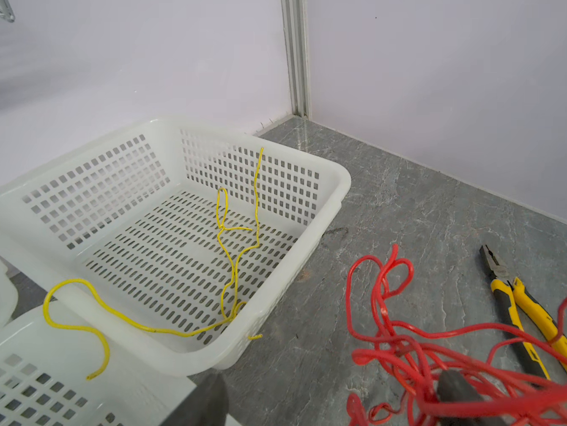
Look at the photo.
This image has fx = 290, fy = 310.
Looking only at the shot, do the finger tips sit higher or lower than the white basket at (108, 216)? lower
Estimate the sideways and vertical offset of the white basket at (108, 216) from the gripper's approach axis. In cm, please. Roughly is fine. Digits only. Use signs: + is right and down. -31, 8
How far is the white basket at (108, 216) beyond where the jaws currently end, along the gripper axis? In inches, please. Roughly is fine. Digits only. 12
